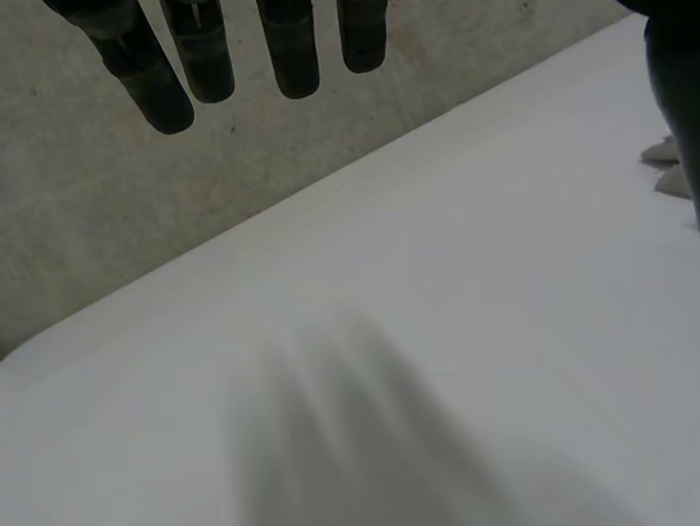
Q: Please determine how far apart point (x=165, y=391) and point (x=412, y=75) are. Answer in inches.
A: 19.4 in.
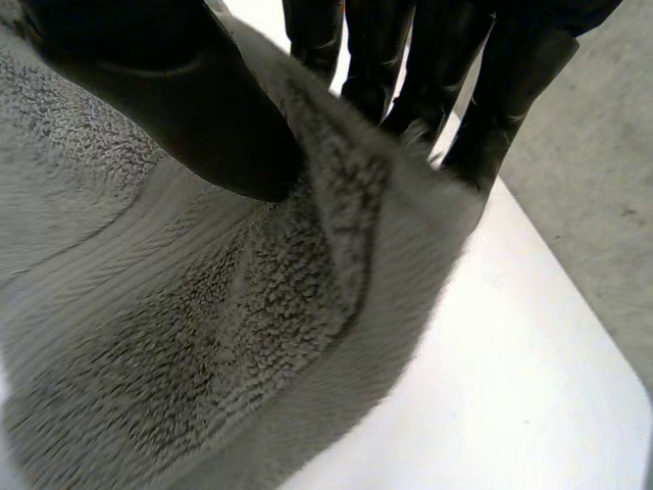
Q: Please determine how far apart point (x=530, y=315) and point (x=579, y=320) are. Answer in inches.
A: 5.2 in.
